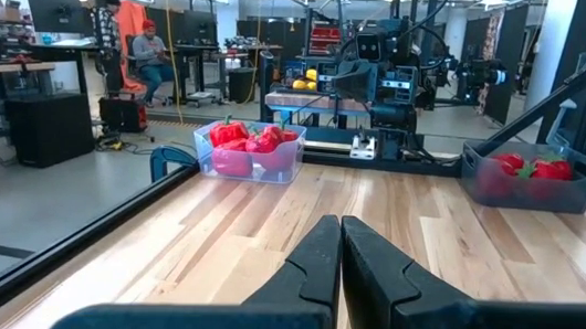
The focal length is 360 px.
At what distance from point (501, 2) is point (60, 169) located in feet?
15.811

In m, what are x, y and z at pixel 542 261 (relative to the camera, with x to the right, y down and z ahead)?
(0.313, 0.121, 0.429)

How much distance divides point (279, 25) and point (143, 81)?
1.922 m

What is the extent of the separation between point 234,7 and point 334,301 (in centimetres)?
535.2

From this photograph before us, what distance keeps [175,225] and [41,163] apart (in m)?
3.295

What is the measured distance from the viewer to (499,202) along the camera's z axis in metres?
0.572

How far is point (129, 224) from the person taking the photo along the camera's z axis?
0.498m

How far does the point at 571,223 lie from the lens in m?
0.525

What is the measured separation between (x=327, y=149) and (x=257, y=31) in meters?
4.480

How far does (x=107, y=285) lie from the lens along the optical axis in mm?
375

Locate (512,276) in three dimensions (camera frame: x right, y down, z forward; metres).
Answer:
(0.253, 0.129, 0.396)

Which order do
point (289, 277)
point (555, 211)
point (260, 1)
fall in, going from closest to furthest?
point (289, 277) < point (555, 211) < point (260, 1)

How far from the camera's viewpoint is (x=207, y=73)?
5.751m

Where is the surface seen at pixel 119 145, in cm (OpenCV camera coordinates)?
(-173.5, -19.3, 367.7)

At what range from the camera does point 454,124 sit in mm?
4287

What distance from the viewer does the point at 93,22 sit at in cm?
376.7

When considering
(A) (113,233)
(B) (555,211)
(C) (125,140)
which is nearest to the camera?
(A) (113,233)

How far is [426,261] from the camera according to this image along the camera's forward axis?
0.426 m

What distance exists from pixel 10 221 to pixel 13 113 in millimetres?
1282

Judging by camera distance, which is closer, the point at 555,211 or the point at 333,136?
the point at 555,211

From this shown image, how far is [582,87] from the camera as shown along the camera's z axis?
2.024ft

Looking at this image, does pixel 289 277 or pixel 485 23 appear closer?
pixel 289 277

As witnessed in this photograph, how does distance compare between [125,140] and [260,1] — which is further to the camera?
[260,1]
